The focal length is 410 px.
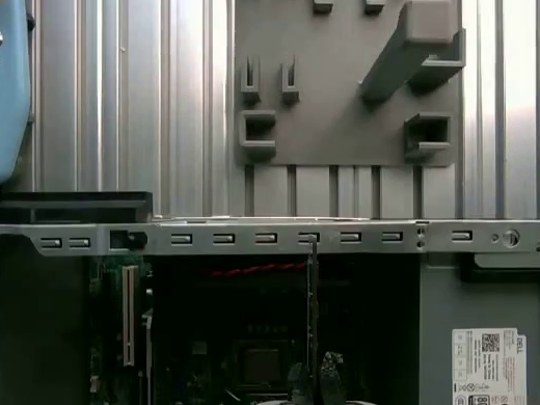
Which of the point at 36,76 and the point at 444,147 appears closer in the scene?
the point at 444,147

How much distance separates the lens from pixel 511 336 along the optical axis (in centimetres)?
22.3

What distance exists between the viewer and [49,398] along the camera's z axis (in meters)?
0.311

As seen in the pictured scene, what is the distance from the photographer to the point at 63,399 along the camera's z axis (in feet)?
1.083

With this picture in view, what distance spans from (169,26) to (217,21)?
1.77 inches

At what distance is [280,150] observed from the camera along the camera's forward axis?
382 mm

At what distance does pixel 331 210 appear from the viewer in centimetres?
38.5

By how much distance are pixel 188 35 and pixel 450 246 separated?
305 mm

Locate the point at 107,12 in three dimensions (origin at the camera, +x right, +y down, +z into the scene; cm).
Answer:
(-15.2, -17.7, 39.5)

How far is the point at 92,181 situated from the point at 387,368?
0.996 feet

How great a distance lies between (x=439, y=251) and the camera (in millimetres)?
213

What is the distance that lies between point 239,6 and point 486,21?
23.4 centimetres

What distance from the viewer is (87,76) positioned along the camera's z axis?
39.3 centimetres

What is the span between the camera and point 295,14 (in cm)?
38.5

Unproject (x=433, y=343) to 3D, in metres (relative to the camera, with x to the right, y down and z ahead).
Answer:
(0.092, 0.079, 0.225)

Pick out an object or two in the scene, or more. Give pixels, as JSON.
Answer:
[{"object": "ram", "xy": [314, 296]}]

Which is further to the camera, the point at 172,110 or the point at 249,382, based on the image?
the point at 172,110

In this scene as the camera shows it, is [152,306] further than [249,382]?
No
